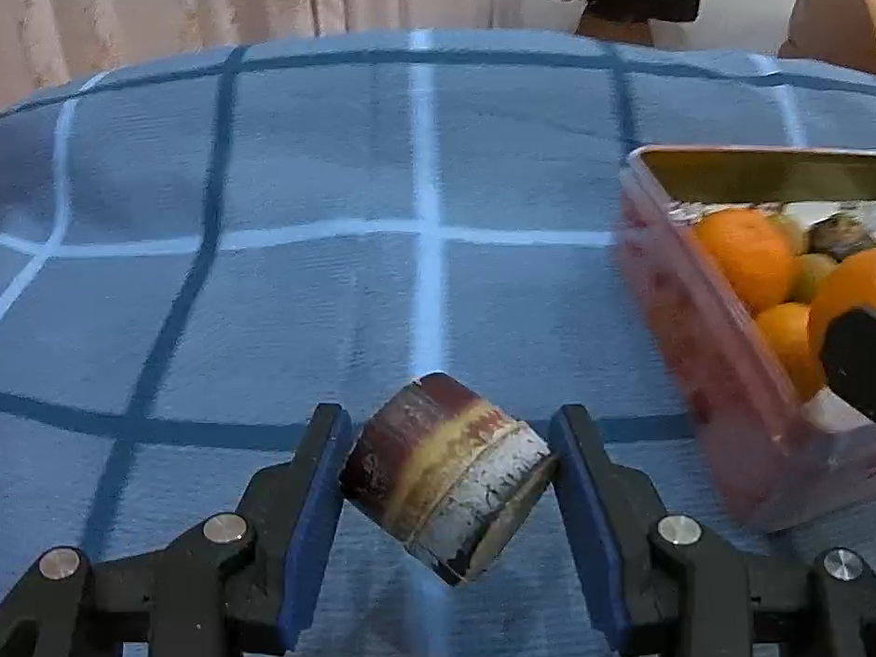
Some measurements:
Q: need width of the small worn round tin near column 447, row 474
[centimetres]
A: 3.3 centimetres, roughly.
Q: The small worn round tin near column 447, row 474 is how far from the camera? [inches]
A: Close to 3.7 inches.
